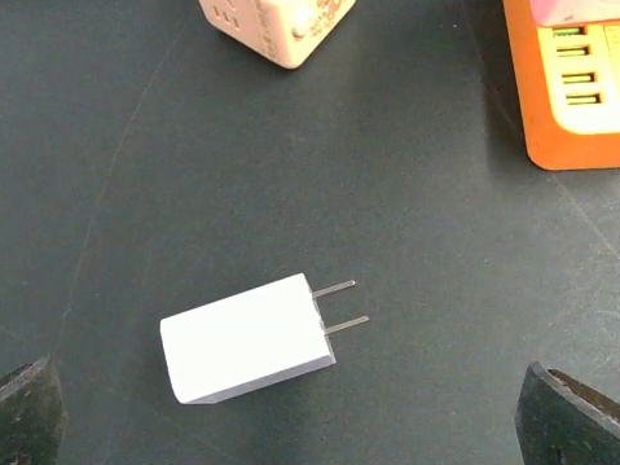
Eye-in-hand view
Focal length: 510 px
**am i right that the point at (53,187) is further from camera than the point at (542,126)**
yes

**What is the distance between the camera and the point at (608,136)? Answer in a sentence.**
The point at (608,136) sits about 0.191 meters away.

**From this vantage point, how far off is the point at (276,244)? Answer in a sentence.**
It's about 0.221 meters away.

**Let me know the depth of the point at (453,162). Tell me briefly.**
About 0.224 meters.

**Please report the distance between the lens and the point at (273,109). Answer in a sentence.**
The point at (273,109) sits about 0.242 meters away.

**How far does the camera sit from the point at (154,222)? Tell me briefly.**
About 0.230 meters.

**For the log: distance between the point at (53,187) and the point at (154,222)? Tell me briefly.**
Just about 0.058 meters.

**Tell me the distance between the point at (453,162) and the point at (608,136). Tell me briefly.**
~0.059 meters

